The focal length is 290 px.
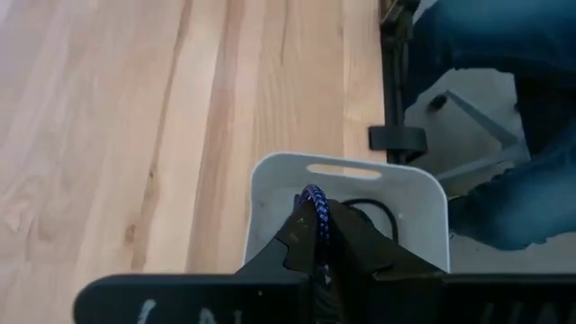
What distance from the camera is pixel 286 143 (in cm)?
30.2

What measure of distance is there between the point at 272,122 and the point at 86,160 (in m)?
0.181

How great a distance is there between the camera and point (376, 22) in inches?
14.20

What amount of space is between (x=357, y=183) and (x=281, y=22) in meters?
0.217

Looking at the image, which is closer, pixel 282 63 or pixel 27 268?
pixel 27 268

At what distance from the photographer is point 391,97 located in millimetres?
333

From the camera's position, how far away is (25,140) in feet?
0.890

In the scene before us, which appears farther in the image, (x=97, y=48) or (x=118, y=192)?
(x=97, y=48)

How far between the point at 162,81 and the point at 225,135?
0.295ft

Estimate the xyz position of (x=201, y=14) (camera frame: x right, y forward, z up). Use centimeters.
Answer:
(-10.2, 33.3, 17.3)

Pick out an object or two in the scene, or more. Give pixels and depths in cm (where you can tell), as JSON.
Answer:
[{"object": "purple-blue braided USB-C cable", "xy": [321, 209]}, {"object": "white bin", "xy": [269, 194], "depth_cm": 27.9}]

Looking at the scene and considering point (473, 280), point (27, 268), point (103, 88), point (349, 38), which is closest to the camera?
point (473, 280)

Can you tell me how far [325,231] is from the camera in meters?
0.088

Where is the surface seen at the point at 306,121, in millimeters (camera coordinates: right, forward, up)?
(17, 311, 47)

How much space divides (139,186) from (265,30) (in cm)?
22.0

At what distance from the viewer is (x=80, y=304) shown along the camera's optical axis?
0.036 m

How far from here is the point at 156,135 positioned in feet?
0.944

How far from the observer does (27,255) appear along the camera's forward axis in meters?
0.245
